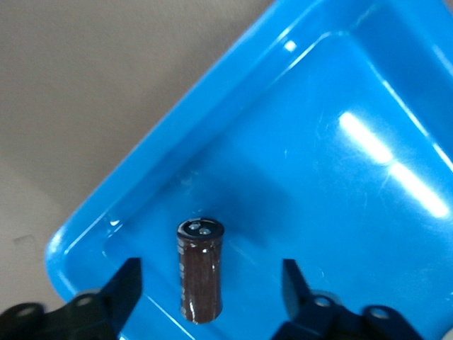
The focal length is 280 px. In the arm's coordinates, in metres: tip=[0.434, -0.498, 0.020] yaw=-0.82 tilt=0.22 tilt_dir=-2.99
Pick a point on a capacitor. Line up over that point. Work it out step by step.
Capacitor: pixel (199, 270)
Where the gripper would land: (211, 276)
Error right in the picture: about -0.007 m
Error up in the picture: about 0.005 m
Picture right, in the arm's axes = (cos(yaw), sin(yaw)) = (cos(-0.82), sin(-0.82)) = (0.682, -0.731)
Picture up, in the arm's axes = (-sin(yaw), cos(yaw)) = (0.731, 0.682)
Move = error right * picture right + error up * picture up = -0.007 * (0.682, -0.731) + 0.005 * (0.731, 0.682) = (-0.001, 0.009) m
Goal = tip + move = (0.434, -0.498) + (-0.001, 0.009) = (0.433, -0.489) m
Length of the move = sqrt((-0.001)^2 + 0.009^2) = 0.009 m
Already lined up (within 0.02 m)? 0.009 < 0.02, so yes
